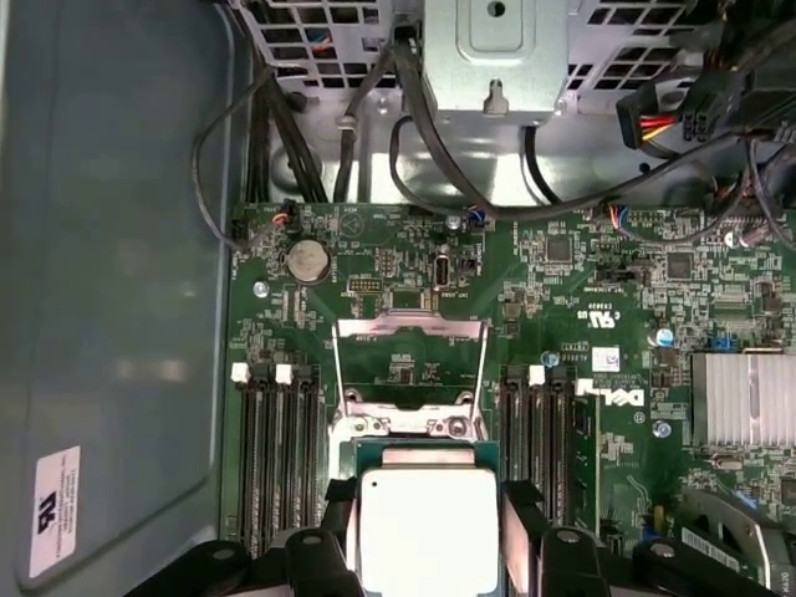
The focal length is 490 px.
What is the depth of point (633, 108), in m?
0.20
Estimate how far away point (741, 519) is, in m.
0.17
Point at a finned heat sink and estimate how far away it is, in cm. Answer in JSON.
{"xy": [745, 398], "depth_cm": 22.4}
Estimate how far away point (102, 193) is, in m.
0.14
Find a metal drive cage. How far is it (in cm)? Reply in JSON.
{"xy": [498, 51], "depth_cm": 16.4}
